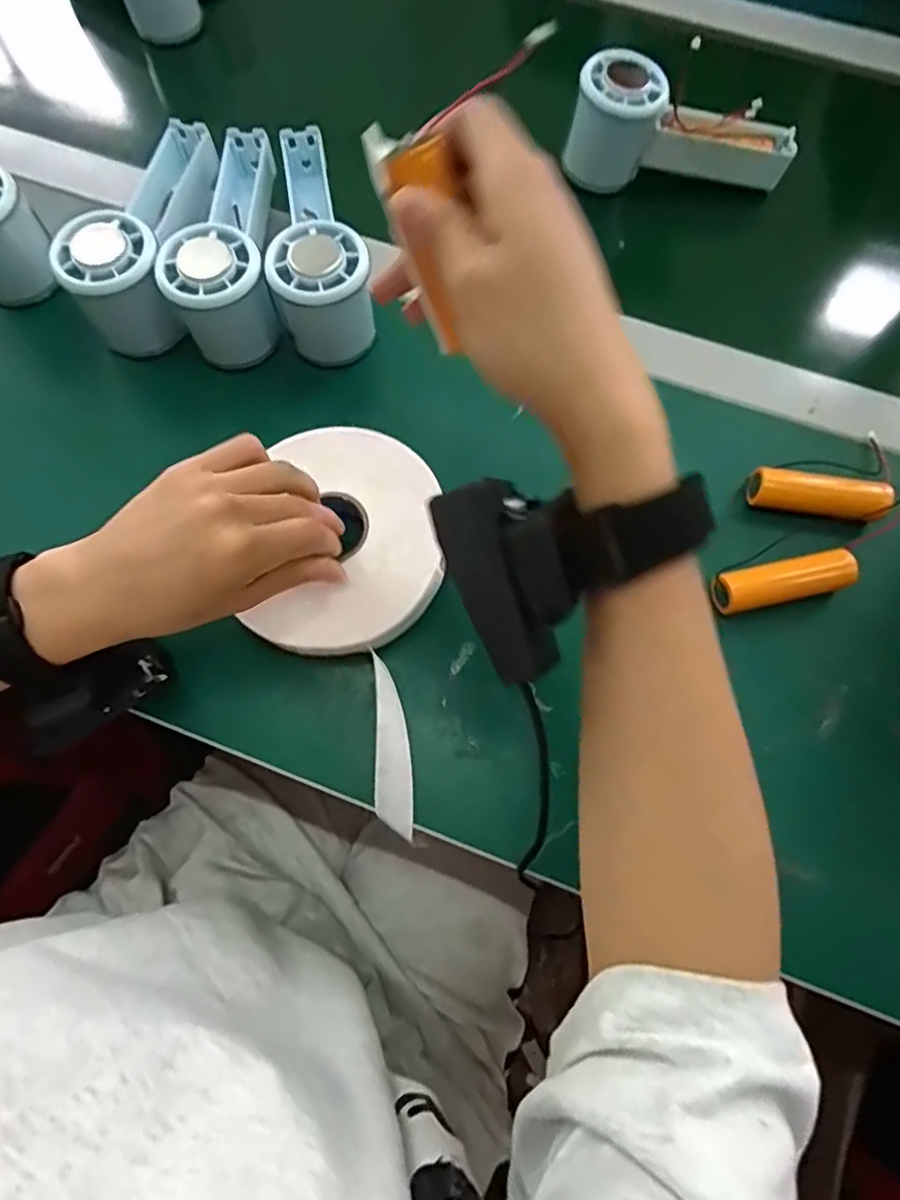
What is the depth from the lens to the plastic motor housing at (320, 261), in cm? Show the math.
Opposite edges: (308, 125), (324, 368)
Real size across the line of sight ~ 15.1 cm
Size in pixels = sqrt((324 - 308)**2 + (368 - 125)**2) = 244 px
Focal length ~ 620 px
Distance = focal length * real size / size in pixels = 620 * 15.1 / 244 = 38.4 cm
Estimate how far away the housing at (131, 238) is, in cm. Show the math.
Opposite edges: (175, 118), (126, 357)
Real size across the line of sight ~ 15.1 cm
Size in pixels = sqrt((175 - 126)**2 + (357 - 118)**2) = 244 px
Distance = focal length * real size / size in pixels = 620 * 15.1 / 244 = 38.4 cm
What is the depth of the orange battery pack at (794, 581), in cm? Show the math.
Opposite edges: (711, 598), (858, 565)
Real size across the line of sight ~ 8.2 cm
Size in pixels = sqrt((858 - 711)**2 + (598 - 565)**2) = 151 px
Distance = focal length * real size / size in pixels = 620 * 8.2 / 151 = 33.7 cm
